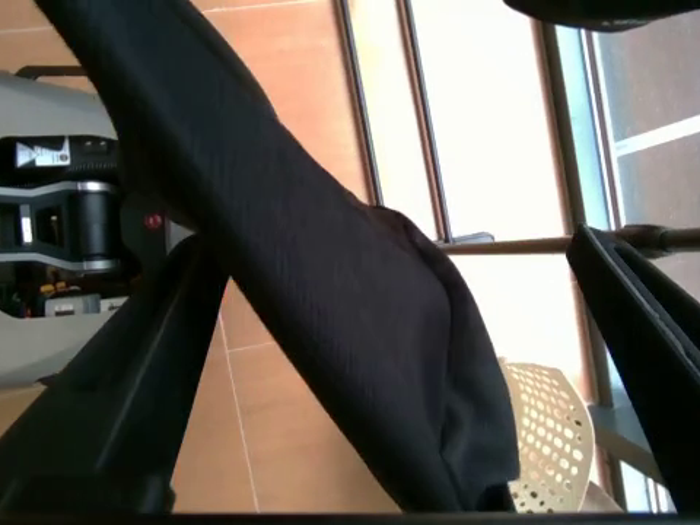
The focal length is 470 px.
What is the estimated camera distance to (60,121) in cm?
89.7

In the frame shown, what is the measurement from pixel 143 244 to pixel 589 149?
3.471 ft

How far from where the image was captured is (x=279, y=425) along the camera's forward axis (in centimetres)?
116.6

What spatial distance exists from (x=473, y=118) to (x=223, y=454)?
1018 mm

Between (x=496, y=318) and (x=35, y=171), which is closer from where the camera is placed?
(x=35, y=171)

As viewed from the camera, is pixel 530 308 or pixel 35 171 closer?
pixel 35 171

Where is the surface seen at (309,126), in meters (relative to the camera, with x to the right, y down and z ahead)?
(-0.094, -0.326, 1.132)

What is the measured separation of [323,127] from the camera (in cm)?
113.4

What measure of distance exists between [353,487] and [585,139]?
105.0 centimetres

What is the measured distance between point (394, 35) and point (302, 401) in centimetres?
92.5

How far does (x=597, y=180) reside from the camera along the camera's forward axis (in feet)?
3.817

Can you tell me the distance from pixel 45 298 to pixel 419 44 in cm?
100.2

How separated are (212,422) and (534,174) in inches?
39.37

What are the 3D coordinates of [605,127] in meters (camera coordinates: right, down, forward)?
(0.640, -0.337, 1.149)

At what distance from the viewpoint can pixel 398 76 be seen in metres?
1.133

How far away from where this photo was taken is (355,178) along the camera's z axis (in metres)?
1.142

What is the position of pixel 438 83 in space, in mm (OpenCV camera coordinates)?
(217, -436, 1142)

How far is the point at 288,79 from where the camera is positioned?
112.7 cm

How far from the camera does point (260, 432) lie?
1154mm

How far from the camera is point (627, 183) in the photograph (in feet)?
3.813
